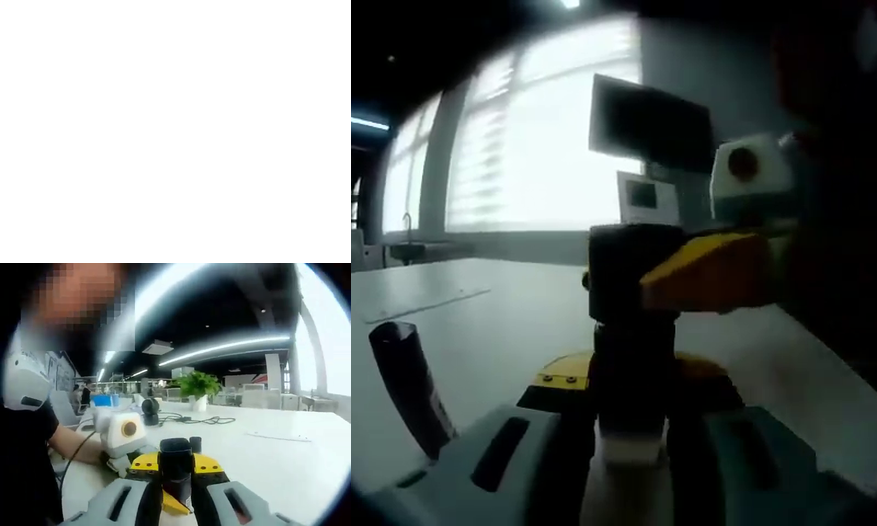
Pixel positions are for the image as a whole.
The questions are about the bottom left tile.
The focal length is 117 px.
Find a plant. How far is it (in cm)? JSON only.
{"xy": [197, 386], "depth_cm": 82.4}
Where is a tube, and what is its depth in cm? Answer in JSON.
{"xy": [195, 444], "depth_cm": 20.7}
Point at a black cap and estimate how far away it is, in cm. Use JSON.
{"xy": [175, 454], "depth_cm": 9.0}
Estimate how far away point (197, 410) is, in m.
0.896
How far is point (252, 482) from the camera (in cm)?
14.2
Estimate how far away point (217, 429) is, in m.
0.471
